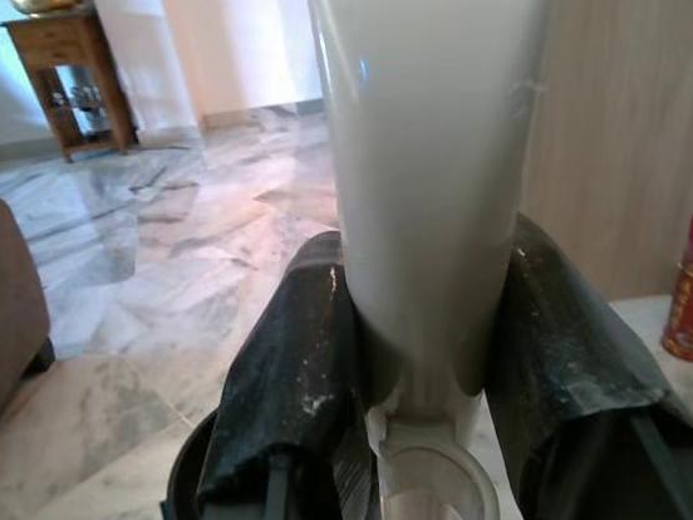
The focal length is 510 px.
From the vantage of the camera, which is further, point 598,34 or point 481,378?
point 598,34

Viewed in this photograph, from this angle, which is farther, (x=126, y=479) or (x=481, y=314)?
(x=126, y=479)

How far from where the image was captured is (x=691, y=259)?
946 millimetres

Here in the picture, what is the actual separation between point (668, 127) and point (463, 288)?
1127 millimetres

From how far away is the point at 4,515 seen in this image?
959mm

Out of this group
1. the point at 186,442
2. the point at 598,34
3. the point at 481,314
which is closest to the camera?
the point at 481,314

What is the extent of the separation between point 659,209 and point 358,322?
47.93 inches

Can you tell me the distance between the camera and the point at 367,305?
66 mm

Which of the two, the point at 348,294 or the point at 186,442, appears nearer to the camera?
the point at 348,294

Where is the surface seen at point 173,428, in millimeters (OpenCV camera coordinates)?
(-359, 353, 1079)

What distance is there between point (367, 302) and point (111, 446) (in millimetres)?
1167

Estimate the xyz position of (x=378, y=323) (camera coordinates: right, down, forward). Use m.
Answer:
(0.004, 0.008, 0.067)

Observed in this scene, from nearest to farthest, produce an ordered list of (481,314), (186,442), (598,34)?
(481,314) → (186,442) → (598,34)

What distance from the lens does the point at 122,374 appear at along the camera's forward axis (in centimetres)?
123.8

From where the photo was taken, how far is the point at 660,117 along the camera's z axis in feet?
3.147

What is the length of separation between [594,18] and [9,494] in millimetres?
1381

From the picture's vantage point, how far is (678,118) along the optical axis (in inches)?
37.85

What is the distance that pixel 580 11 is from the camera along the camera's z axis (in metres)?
0.861

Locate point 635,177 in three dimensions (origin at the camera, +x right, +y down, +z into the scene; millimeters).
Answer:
(597, -169, 1031)

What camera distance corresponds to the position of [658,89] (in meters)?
0.931

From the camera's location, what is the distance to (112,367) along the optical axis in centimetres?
126.8

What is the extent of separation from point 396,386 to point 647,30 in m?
1.048
